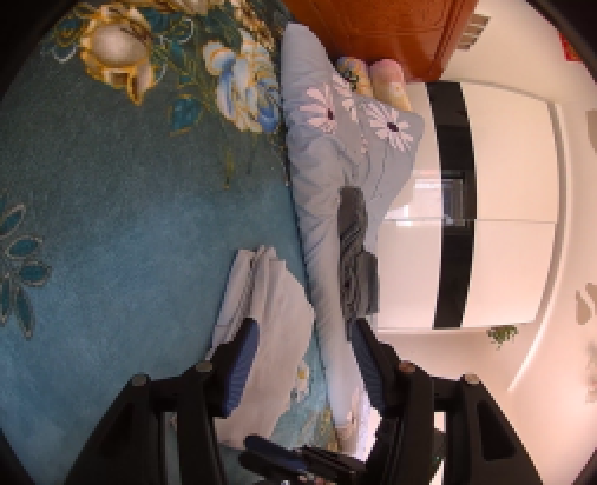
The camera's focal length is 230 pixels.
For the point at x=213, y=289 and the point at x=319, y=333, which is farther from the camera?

The point at x=319, y=333.

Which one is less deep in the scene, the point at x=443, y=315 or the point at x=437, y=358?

The point at x=443, y=315.

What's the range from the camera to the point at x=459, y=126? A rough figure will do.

45 inches.

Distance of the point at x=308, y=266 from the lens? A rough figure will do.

17 inches.

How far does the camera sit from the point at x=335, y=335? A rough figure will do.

19 inches.

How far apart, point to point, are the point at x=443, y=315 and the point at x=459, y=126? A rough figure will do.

62 inches.

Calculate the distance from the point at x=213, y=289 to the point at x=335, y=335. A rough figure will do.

14 inches.

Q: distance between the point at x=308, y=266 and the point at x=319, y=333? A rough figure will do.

6 inches.

